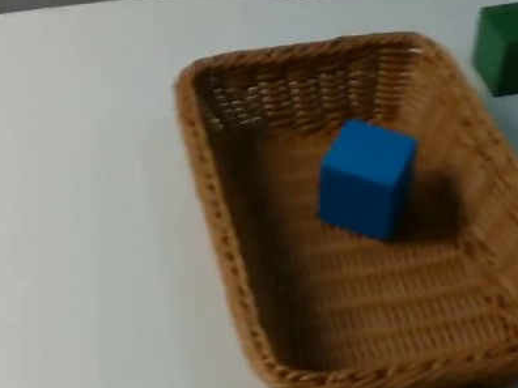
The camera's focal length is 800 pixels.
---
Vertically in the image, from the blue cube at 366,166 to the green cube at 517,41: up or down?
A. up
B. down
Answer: A
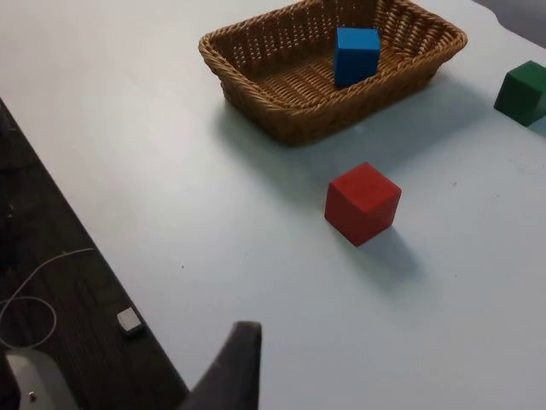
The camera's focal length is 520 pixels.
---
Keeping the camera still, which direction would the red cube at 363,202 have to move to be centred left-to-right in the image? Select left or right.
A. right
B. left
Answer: B
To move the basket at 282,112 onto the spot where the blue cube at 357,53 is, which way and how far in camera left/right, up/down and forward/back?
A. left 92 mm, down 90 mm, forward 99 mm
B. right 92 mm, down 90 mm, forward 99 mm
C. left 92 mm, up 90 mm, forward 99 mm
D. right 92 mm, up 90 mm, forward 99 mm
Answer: D
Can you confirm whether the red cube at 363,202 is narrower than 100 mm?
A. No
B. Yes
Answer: B
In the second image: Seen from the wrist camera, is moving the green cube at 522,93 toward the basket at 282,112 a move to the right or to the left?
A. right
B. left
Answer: B
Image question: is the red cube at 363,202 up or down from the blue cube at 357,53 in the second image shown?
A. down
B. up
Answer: A
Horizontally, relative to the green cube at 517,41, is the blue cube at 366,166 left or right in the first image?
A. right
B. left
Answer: B
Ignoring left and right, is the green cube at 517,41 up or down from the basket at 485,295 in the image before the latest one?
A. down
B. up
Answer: B
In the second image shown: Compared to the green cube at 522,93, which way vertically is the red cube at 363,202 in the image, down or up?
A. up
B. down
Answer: B
